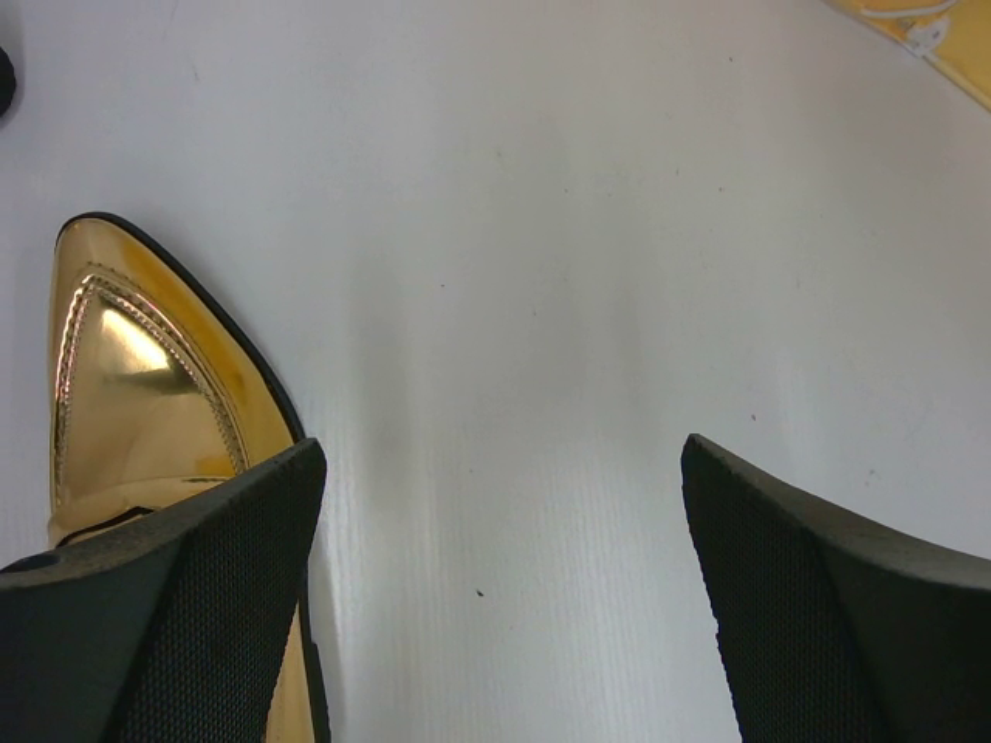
Input: find the forward offset of the shiny gold pointed loafer from the fingertips along the tool axis
Report lengths in cm. A rough figure will do.
Output: 7 centimeters
Input: Determine the left-right offset of the shiny gold pointed loafer from the fingertips. Report lengths in cm. A rough figure will do.
Output: left by 14 centimeters
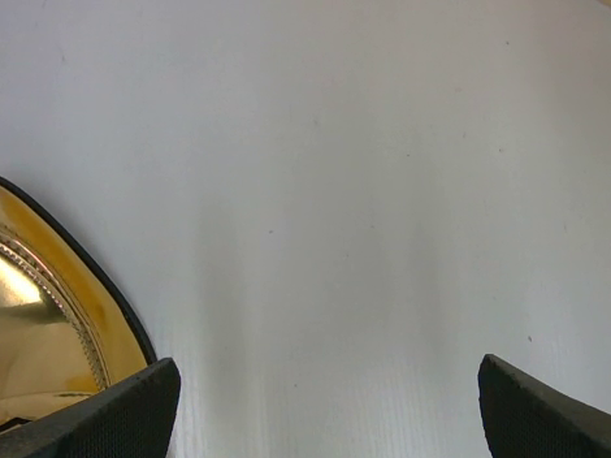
Input: find the forward offset of the shiny gold pointed loafer from the fingertips along the tool axis
Report lengths in cm. A rough figure will do.
Output: 7 centimeters
Input: Determine the left-right offset of the shiny gold pointed loafer from the fingertips. Report lengths in cm. A rough figure will do.
Output: left by 14 centimeters
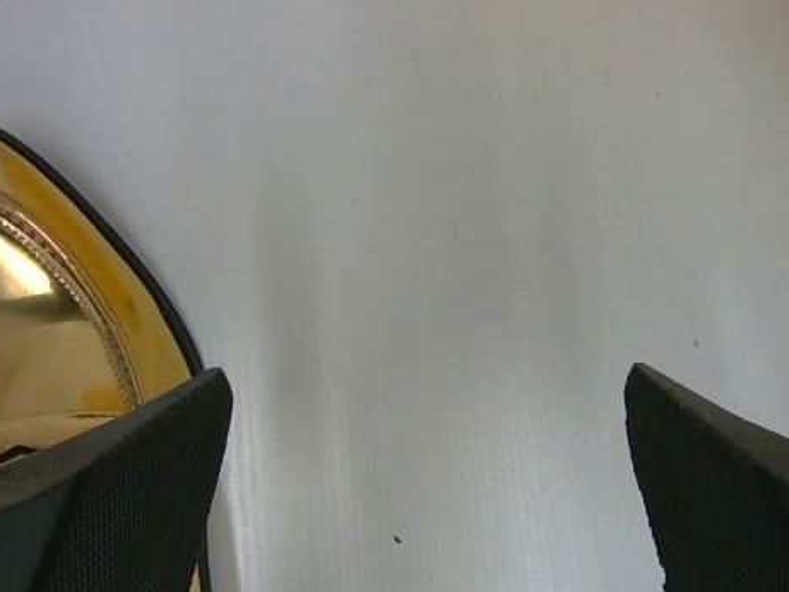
Input: find the forward offset of the shiny gold pointed loafer from the fingertips along the tool axis
Report lengths in cm. A rough figure will do.
Output: 7 centimeters
Input: Determine the left-right offset of the shiny gold pointed loafer from the fingertips. Report lengths in cm. A rough figure will do.
Output: left by 14 centimeters
